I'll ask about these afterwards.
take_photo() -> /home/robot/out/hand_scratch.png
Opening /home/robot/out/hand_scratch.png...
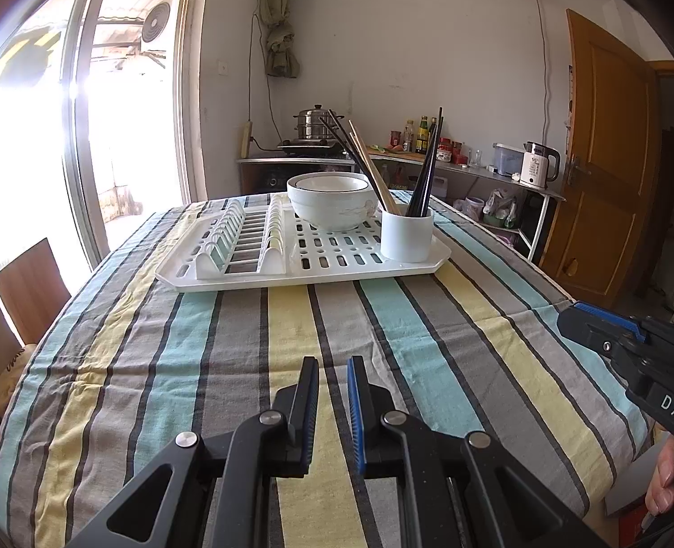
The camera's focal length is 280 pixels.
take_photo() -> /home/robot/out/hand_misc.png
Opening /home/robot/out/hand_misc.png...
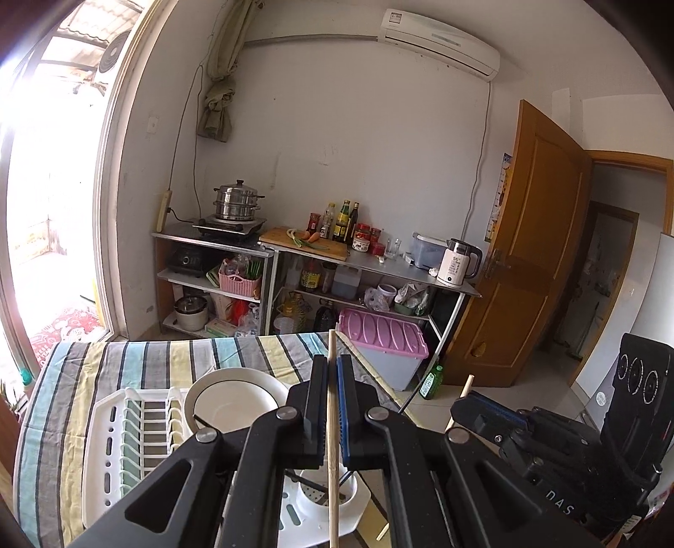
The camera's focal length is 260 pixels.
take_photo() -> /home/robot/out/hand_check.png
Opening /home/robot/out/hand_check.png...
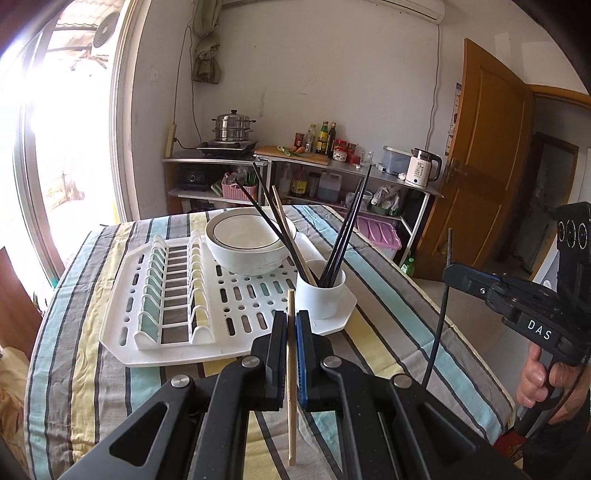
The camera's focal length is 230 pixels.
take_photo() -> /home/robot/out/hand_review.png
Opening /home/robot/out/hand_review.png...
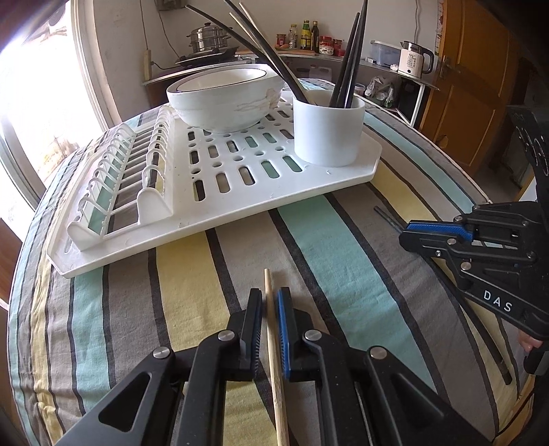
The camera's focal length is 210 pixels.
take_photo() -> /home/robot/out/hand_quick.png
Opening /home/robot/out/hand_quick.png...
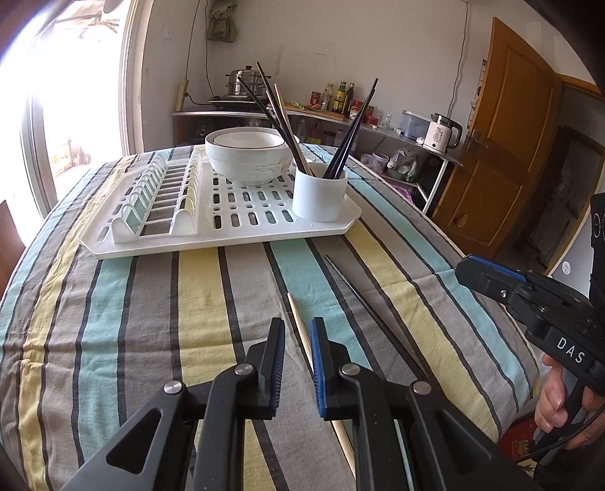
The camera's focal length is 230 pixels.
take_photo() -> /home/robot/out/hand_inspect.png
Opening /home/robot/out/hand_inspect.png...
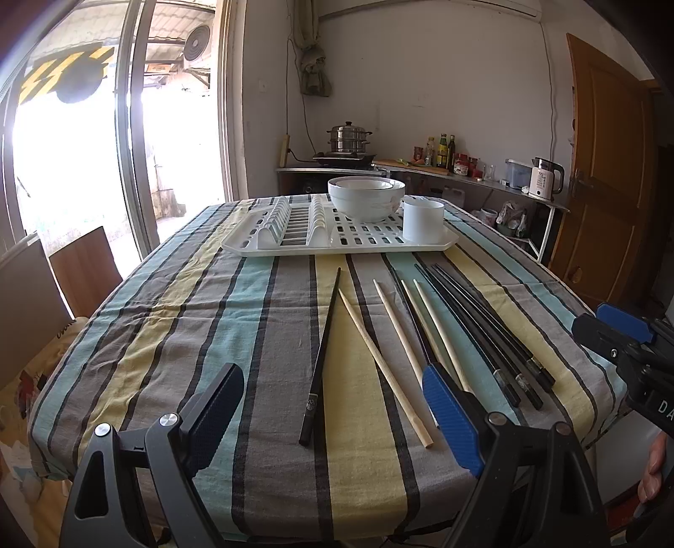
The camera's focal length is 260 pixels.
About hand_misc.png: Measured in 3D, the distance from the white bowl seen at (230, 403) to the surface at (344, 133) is 160.4 centimeters.
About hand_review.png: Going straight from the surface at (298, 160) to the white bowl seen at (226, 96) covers 10.1 centimeters.
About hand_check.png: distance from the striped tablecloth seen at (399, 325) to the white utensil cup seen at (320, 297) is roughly 16.1 centimeters
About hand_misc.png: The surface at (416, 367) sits 141.1 centimeters from the camera.
